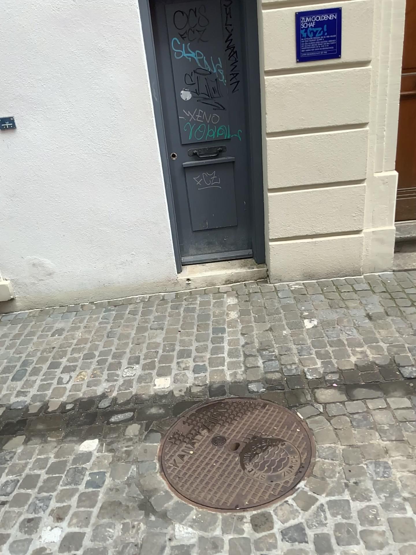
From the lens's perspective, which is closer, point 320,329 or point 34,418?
point 34,418

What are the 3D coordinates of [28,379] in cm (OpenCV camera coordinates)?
(-110, 66, 281)

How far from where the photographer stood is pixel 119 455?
2.14 m

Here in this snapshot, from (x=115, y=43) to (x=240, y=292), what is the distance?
187 centimetres

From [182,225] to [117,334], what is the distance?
40.3 inches

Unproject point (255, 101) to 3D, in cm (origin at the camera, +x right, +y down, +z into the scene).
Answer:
(34, -117, 317)

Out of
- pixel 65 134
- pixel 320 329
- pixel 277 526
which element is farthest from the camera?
pixel 65 134

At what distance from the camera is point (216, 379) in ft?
8.54

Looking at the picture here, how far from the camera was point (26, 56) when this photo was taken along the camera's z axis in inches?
114

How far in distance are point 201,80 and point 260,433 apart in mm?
2352

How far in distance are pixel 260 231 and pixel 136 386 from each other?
1.63m

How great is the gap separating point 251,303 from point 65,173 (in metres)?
1.60

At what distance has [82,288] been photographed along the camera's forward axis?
3566mm

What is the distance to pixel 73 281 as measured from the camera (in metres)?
3.55

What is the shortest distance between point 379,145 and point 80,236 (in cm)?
222

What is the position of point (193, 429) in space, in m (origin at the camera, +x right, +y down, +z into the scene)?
(-0.07, 0.78, 2.26)

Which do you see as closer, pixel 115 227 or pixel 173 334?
pixel 173 334

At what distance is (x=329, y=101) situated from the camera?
2971 mm

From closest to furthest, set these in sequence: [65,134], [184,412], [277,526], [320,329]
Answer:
[277,526] → [184,412] → [320,329] → [65,134]

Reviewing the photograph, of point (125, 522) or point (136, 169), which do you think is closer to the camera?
point (125, 522)

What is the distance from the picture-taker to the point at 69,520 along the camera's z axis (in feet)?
5.99

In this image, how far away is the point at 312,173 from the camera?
3164mm

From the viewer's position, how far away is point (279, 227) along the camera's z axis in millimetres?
3328
